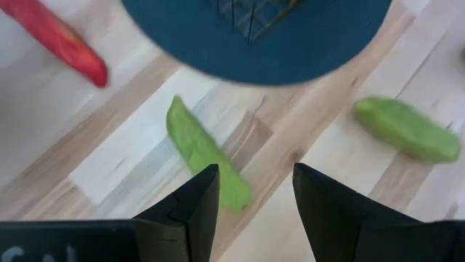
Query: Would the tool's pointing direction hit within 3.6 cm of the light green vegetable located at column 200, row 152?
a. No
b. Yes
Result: a.
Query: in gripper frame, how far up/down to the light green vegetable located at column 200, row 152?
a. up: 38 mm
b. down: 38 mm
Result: b.
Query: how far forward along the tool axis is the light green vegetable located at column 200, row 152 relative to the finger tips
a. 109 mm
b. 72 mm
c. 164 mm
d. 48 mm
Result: a.
